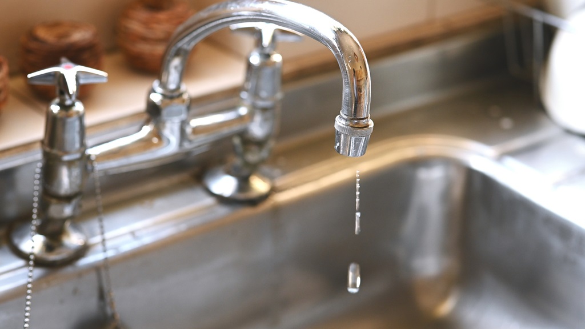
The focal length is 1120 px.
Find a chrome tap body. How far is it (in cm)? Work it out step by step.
Position in the image: (60, 170)
Opposite edges: (49, 263), (72, 63)
Size in the image = √((72 − 49)² + (263 − 63)²) = 201 px
Actual size ≈ 15.6 cm
Depth = focal length × actual size ÷ size in the image = 1120 × 15.6 ÷ 201 = 86.9 cm
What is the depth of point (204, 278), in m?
0.957
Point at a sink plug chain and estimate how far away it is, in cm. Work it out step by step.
Position in the image: (32, 245)
Opposite edges: (26, 328), (40, 161)
Size in the image = √((40 − 26)² + (328 − 161)²) = 168 px
Actual size ≈ 13.1 cm
Depth = focal length × actual size ÷ size in the image = 1120 × 13.1 ÷ 168 = 87.3 cm
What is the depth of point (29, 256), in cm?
89.4
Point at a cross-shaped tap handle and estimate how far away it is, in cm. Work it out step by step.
Position in the image: (67, 78)
Opposite edges: (28, 79), (107, 77)
Size in the image = √((107 − 28)² + (79 − 77)²) = 79 px
Actual size ≈ 5.8 cm
Depth = focal length × actual size ÷ size in the image = 1120 × 5.8 ÷ 79 = 82.2 cm
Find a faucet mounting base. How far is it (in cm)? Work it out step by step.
Position in the image: (48, 244)
Opposite edges: (8, 240), (87, 248)
Size in the image = √((87 − 8)² + (248 − 240)²) = 79 px
Actual size ≈ 6.3 cm
Depth = focal length × actual size ÷ size in the image = 1120 × 6.3 ÷ 79 = 89.3 cm
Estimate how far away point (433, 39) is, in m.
1.160
